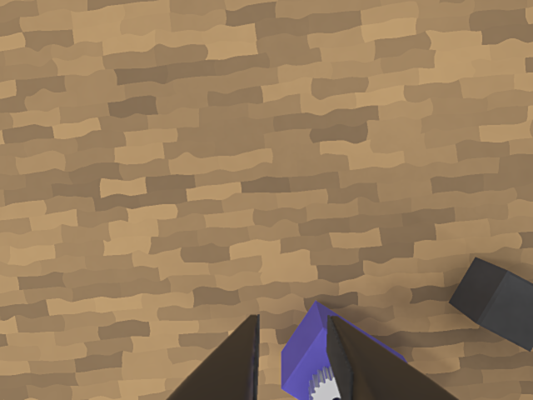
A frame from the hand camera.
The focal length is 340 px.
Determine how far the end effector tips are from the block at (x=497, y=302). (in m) About 0.118 metres.
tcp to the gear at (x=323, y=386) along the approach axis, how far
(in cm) About 3.4 centimetres.
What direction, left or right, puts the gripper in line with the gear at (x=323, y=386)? Right.
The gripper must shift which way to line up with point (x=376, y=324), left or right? Right.
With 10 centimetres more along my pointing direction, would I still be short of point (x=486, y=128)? No.
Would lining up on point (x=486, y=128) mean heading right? Yes.
